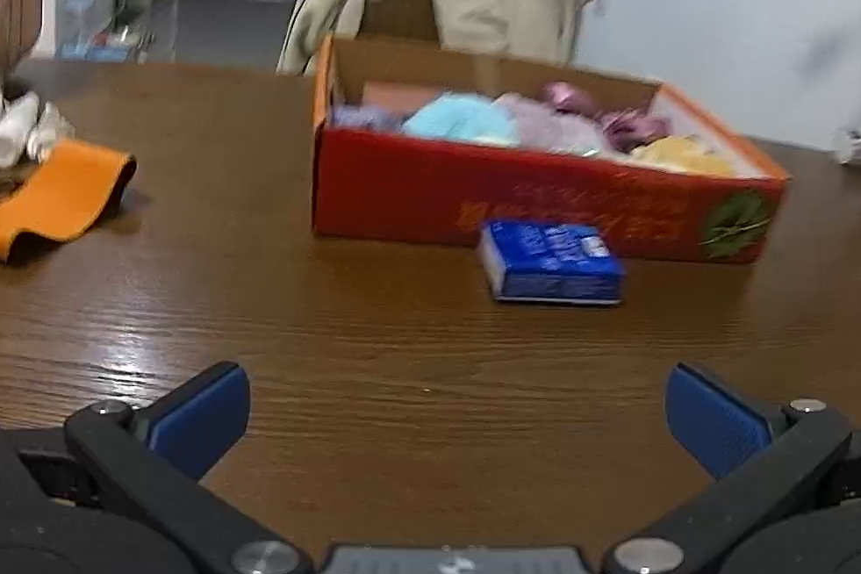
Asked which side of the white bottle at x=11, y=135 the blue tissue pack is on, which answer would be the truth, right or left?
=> right
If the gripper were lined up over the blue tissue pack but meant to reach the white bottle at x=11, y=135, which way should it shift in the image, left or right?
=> left
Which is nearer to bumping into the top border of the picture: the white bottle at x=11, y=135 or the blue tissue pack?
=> the white bottle
